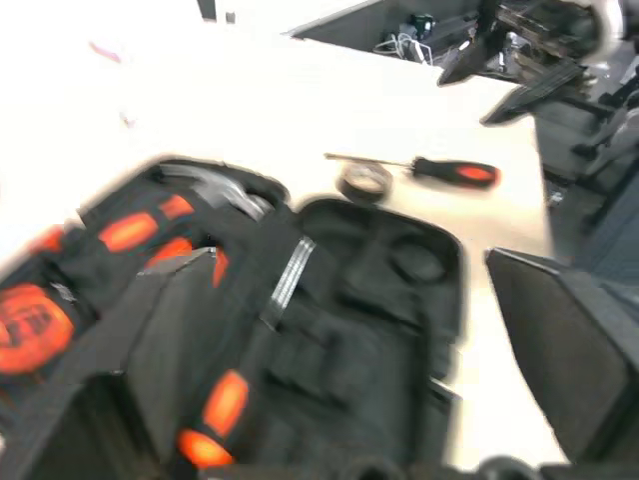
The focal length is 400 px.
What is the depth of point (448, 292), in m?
0.281
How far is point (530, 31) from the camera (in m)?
0.288
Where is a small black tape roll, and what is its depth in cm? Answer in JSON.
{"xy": [362, 182], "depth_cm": 38.3}
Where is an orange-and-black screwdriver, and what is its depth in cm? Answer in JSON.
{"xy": [464, 174], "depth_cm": 39.1}
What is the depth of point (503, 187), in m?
0.413
